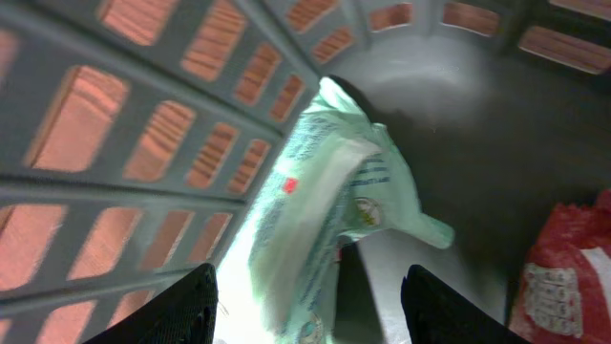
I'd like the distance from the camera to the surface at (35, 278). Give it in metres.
0.080 meters
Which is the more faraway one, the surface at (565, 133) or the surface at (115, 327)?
the surface at (565, 133)
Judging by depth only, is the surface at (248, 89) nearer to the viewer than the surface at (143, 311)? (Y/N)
N
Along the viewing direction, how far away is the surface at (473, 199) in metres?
0.126 meters
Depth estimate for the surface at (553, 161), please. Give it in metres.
0.117 meters
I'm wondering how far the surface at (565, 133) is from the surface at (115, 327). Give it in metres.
0.152 meters
